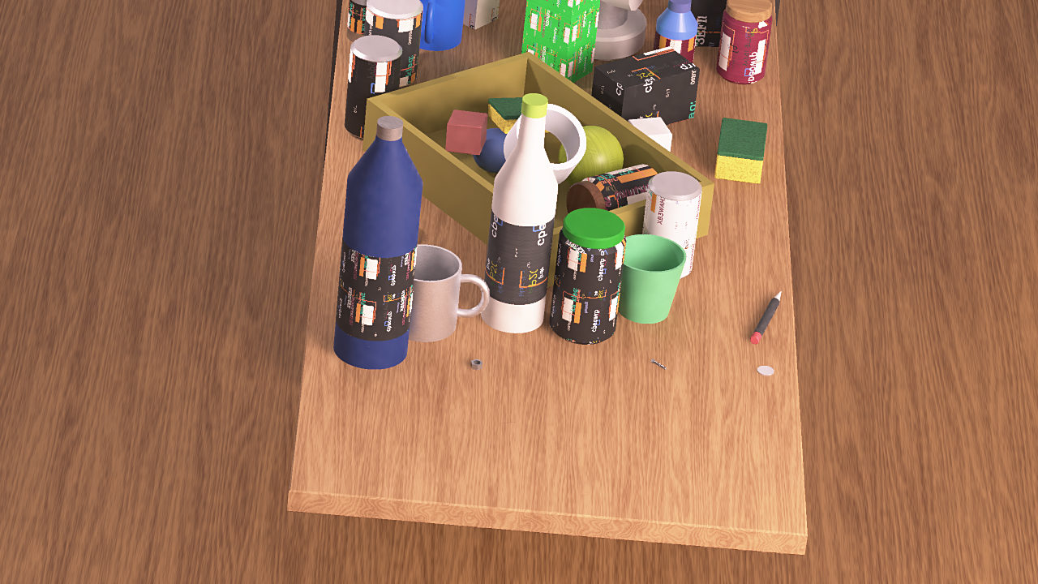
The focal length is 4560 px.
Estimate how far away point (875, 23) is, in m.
7.786
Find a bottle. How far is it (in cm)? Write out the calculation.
Location: (521, 228)
Edge pixels: (492, 209), (554, 216)
Size in the image = sqrt((554 - 492)^2 + (216 - 209)^2) = 62 px
True size: about 7.4 cm
Distance = focal length * true size / size in the image = 4560 * 7.4 / 62 = 544.3 cm
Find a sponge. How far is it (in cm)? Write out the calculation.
Location: (740, 150)
Edge pixels: (718, 147), (763, 153)
Size in the image = sqrt((763 - 718)^2 + (153 - 147)^2) = 45 px
True size: about 5.9 cm
Distance = focal length * true size / size in the image = 4560 * 5.9 / 45 = 597.9 cm
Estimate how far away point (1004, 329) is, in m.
6.978
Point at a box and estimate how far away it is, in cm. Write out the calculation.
Location: (649, 86)
Edge pixels: (593, 78), (697, 89)
Size in the image = sqrt((697 - 593)^2 + (89 - 78)^2) = 105 px
True size: about 13.9 cm
Distance = focal length * true size / size in the image = 4560 * 13.9 / 105 = 603.7 cm
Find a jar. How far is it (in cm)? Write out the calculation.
Location: (588, 276)
Edge pixels: (580, 344), (596, 208)
Size in the image = sqrt((596 - 580)^2 + (344 - 208)^2) = 137 px
True size: about 16.4 cm
Distance = focal length * true size / size in the image = 4560 * 16.4 / 137 = 545.9 cm
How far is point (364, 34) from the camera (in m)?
5.939
